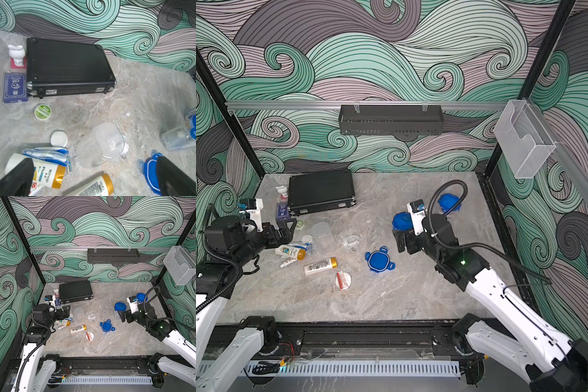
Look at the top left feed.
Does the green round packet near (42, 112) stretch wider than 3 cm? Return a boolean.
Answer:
true
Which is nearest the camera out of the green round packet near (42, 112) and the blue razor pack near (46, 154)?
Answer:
blue razor pack
